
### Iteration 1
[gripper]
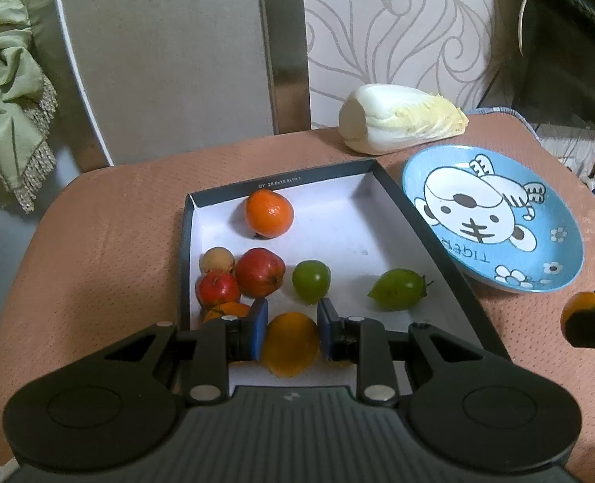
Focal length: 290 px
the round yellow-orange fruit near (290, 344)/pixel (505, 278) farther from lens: pixel (505, 278)
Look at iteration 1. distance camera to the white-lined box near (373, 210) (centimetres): 26.4
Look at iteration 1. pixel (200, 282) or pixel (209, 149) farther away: pixel (209, 149)

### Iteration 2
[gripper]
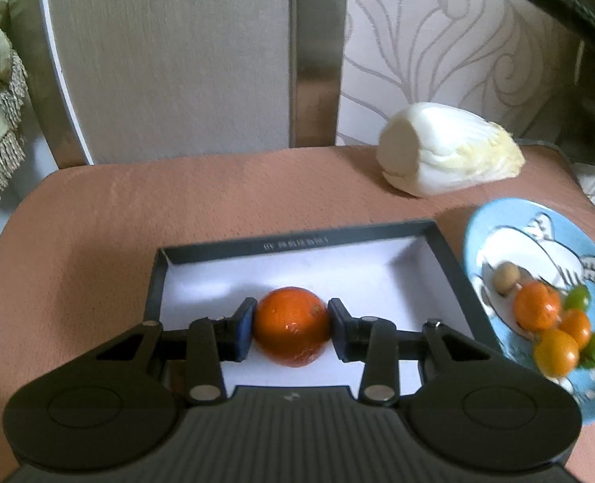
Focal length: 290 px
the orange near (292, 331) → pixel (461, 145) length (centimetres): 20.0
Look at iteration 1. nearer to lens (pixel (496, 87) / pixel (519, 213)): pixel (519, 213)
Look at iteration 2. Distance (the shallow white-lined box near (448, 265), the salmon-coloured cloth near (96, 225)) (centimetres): 28.7
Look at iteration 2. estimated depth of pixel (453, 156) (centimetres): 21.0
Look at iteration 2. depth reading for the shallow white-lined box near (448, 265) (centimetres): 16.4
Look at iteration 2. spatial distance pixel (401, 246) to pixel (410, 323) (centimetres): 5.2
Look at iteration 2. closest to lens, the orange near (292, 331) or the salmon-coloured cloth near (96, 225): orange
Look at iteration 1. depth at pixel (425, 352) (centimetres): 7.6
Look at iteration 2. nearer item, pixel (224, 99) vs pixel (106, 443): pixel (106, 443)
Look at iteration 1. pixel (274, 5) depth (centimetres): 29.6
